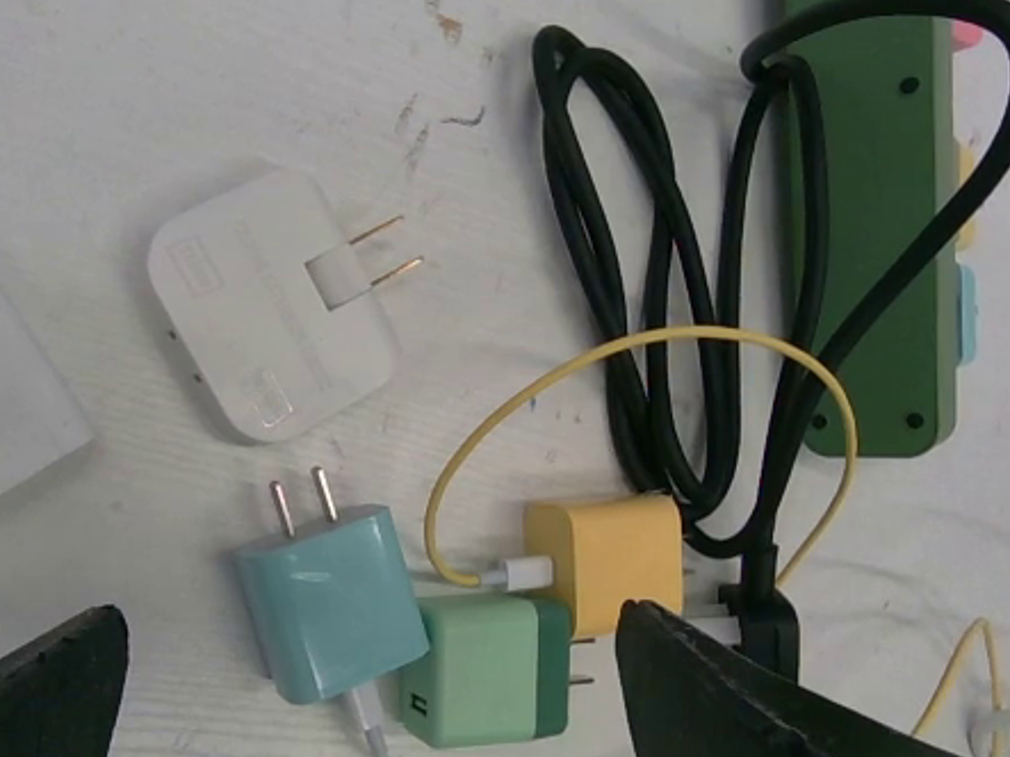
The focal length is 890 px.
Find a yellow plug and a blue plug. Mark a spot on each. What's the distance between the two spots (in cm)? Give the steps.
Yellow plug: pixel (614, 550), depth ≈ 27.0 cm
Blue plug: pixel (329, 591), depth ≈ 23.1 cm
Offset across the image ≈ 8.3 cm
Depth offset = 27.0 - 23.1 = 3.9 cm
Straight-line distance = √(offset across the image² + depth offset²) = √(8.3² + 3.9²) = 9.2 cm
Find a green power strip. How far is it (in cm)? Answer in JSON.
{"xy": [881, 71], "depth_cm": 29.4}
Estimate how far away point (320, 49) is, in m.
0.256
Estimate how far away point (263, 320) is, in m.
0.234
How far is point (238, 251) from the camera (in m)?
0.232
